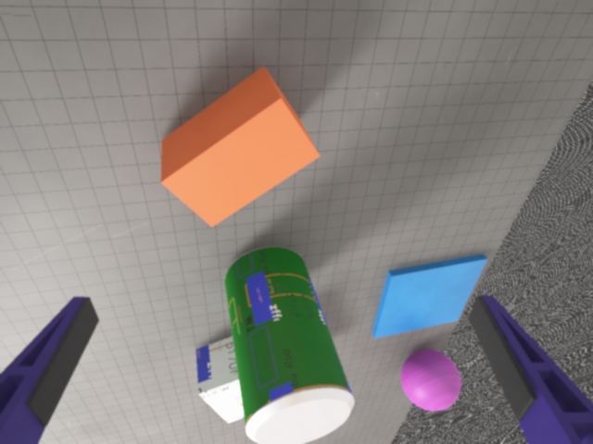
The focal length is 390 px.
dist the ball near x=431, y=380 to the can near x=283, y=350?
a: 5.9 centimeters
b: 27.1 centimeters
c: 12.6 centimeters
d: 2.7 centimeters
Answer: b
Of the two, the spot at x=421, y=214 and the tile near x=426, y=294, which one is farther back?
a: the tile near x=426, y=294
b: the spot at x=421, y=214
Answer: a
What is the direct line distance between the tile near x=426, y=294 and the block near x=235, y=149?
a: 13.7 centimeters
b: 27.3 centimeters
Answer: b
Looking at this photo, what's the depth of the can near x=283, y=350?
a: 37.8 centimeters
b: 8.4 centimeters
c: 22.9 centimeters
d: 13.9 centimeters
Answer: c
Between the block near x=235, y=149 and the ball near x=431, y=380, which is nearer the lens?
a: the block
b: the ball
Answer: a
